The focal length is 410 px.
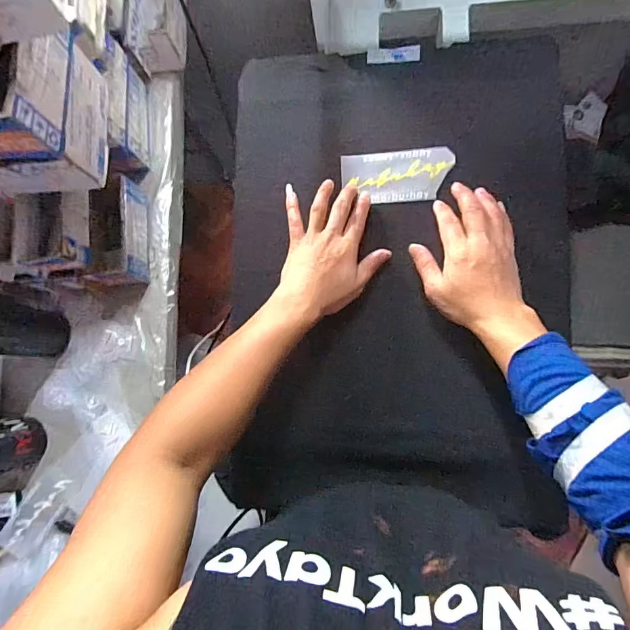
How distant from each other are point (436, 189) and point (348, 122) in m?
0.154

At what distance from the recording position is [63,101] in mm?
483

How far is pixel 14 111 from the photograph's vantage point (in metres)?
0.408

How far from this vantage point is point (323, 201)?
20.38 inches

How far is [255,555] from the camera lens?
24.9cm

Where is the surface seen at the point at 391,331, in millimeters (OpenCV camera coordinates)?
(95, 23, 515)

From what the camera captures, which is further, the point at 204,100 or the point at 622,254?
the point at 204,100

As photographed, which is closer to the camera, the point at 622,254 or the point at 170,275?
the point at 622,254

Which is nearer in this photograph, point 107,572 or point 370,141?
point 107,572

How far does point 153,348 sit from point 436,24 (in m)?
0.717

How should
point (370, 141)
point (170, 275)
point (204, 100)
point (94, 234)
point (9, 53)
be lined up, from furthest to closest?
point (204, 100) > point (170, 275) > point (94, 234) > point (370, 141) > point (9, 53)

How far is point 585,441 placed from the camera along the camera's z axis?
0.348m

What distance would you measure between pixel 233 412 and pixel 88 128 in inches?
16.46

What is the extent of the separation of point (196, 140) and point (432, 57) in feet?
1.705

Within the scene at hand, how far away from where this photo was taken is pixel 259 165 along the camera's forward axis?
0.568 m

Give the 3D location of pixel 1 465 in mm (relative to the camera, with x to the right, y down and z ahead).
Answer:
(-500, 241, 632)

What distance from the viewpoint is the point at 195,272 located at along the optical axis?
0.951 metres

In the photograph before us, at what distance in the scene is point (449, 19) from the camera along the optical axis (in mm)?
703

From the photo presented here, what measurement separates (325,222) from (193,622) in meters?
0.415

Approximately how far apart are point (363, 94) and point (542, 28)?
34.5cm

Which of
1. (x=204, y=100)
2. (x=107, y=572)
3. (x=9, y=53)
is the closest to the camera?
(x=107, y=572)

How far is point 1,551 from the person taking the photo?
0.652m

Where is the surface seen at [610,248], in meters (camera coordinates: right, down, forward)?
(0.425, -0.094, 0.610)
